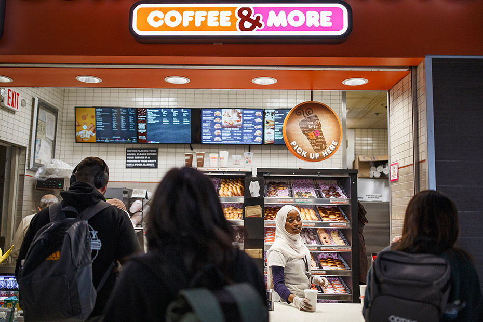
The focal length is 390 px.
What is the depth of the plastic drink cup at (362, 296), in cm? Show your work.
Endpoints: (364, 284), (361, 303)
True span ≈ 14.2 cm
Apparent span = √((364 - 361)² + (303 - 284)²) = 19 px
Depth = focal length × true span / apparent span = 390 × 14.2 / 19 = 291.5 cm
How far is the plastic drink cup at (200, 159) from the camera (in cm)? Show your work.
Endpoints: (200, 151), (200, 167)
True span ≈ 20.4 cm
Apparent span = 167 - 151 = 16 px
Depth = focal length × true span / apparent span = 390 × 20.4 / 16 = 497.2 cm
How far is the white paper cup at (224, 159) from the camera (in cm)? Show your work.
Endpoints: (223, 150), (223, 167)
True span ≈ 21.6 cm
Apparent span = 167 - 150 = 17 px
Depth = focal length × true span / apparent span = 390 × 21.6 / 17 = 495.5 cm
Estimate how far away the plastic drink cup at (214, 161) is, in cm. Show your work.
Endpoints: (213, 153), (213, 167)
True span ≈ 18.9 cm
Apparent span = 167 - 153 = 14 px
Depth = focal length × true span / apparent span = 390 × 18.9 / 14 = 526.5 cm
